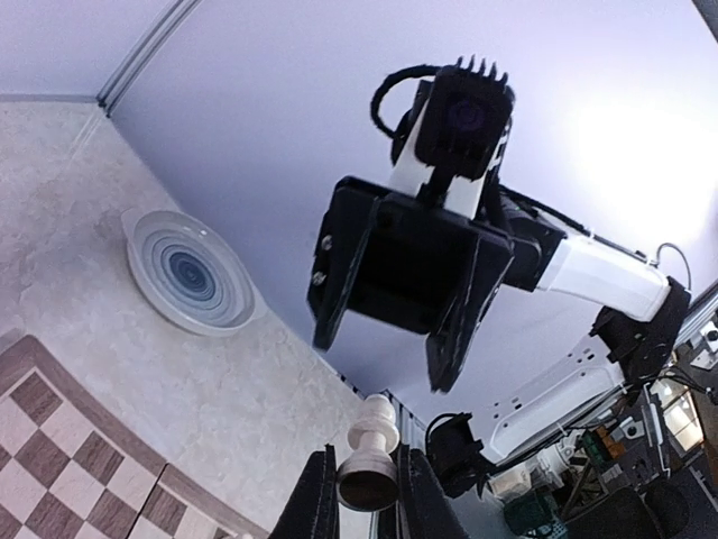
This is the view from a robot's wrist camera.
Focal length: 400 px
Operator: Pixel (x=627, y=427) closer than 500 millimeters to the lens?
Robot: No.
Operator: Pixel (x=333, y=161) closer than 1000 millimeters to the lens?
Robot: Yes.
Operator: Pixel (x=534, y=396) closer than 200 millimeters to the lens?
Robot: No.
Operator: Pixel (x=638, y=161) closer than 200 millimeters to the lens?
Robot: No.
Operator: Pixel (x=349, y=498) closer than 51 millimeters to the lens?
Robot: No.
Operator: Pixel (x=315, y=116) closer than 1000 millimeters to the lens?
Robot: Yes.
Operator: What distance is pixel (x=15, y=271) from the camera at? Report lengths in mm. Roughly is fine. Digits only.
Robot: 254
Operator: how far is pixel (x=349, y=498) from pixel (x=638, y=161) in real life
Report lengths in mm. Roughly is fine. Digits only.
Robot: 676
